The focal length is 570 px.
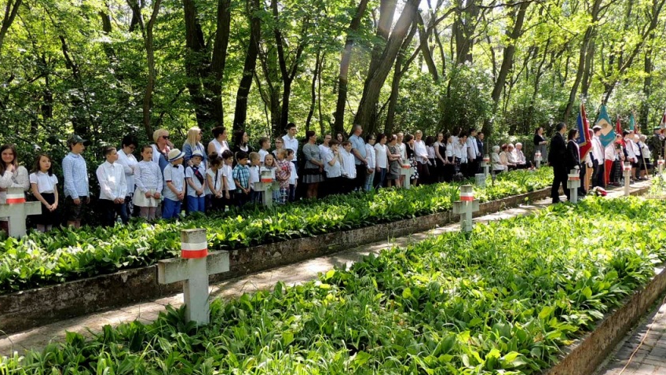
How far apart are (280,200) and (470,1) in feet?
54.2

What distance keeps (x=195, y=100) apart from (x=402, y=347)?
13471 millimetres

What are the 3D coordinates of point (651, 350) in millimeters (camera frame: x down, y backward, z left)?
(1546, -5343, -3027)

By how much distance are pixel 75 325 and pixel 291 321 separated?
257 centimetres

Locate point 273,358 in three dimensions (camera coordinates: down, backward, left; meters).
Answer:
(1.17, -3.88, 0.41)

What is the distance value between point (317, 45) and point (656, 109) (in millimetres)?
29431

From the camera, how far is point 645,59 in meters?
36.9

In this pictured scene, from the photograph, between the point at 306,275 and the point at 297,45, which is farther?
the point at 297,45

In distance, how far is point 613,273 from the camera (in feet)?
19.0

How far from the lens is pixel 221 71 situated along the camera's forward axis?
16.4 meters

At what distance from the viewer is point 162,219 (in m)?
8.95

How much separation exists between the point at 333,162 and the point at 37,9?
8.88 m

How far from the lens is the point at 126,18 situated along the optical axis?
2566cm

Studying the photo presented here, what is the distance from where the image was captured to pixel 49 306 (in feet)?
19.3

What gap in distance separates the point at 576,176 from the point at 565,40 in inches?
645

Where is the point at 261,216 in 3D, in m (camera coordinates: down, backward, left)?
(0.48, -9.35, 1.17)

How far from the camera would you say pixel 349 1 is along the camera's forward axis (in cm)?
1851

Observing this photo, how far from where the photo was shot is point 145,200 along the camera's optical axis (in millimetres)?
9848

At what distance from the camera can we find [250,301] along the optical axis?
5.17 m

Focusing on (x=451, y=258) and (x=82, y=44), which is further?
(x=82, y=44)

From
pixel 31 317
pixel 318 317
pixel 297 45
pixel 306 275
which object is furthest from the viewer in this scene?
pixel 297 45

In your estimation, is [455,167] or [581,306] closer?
[581,306]

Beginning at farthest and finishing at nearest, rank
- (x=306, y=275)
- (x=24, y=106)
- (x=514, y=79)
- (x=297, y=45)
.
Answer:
(x=514, y=79) → (x=297, y=45) → (x=24, y=106) → (x=306, y=275)
